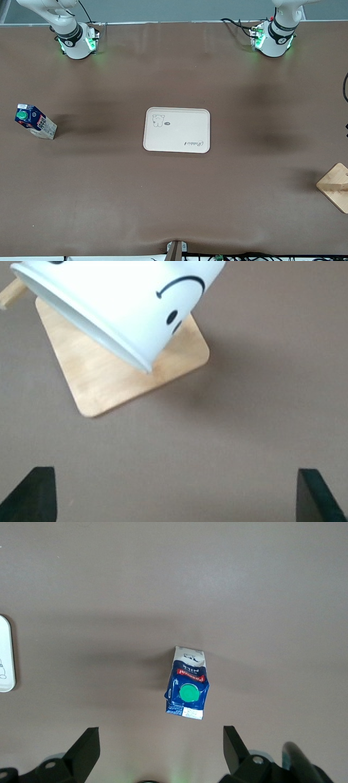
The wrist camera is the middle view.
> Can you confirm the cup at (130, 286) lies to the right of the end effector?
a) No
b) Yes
a
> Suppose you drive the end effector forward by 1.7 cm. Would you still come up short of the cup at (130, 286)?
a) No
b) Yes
b
